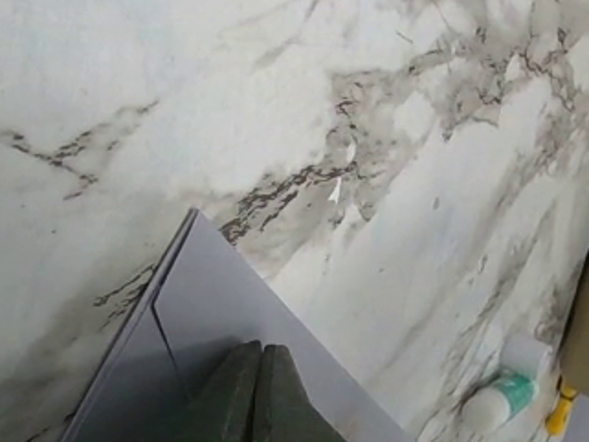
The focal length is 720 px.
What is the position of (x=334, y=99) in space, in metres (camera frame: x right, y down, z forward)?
(0.008, -0.025, 0.153)

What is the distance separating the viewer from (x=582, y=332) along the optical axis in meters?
0.512

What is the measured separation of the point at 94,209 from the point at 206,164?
0.025 meters

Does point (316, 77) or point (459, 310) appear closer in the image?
point (316, 77)

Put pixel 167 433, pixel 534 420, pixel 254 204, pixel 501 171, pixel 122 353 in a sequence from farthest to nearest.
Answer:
pixel 534 420, pixel 501 171, pixel 254 204, pixel 122 353, pixel 167 433

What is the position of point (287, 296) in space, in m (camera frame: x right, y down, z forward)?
(-0.002, 0.017, 0.160)

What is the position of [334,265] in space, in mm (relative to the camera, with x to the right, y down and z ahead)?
(10, 11, 176)

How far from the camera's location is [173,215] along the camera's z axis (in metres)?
0.120

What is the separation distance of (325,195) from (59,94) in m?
0.078

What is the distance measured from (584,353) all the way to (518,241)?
23.4 centimetres

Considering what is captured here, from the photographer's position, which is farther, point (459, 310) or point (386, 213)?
point (459, 310)

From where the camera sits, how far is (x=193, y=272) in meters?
0.128

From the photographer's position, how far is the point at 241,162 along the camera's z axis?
0.433ft

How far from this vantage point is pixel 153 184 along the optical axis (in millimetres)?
113

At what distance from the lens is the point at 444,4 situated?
7.31 inches

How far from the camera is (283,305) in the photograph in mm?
158

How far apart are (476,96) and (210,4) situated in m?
0.130

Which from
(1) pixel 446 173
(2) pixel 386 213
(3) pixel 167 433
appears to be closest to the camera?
(3) pixel 167 433

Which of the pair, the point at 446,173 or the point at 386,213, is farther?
the point at 446,173

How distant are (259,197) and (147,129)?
3.5cm

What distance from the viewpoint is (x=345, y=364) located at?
19.9cm

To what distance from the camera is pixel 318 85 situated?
14.6cm

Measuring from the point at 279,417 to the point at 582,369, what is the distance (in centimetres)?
47.5
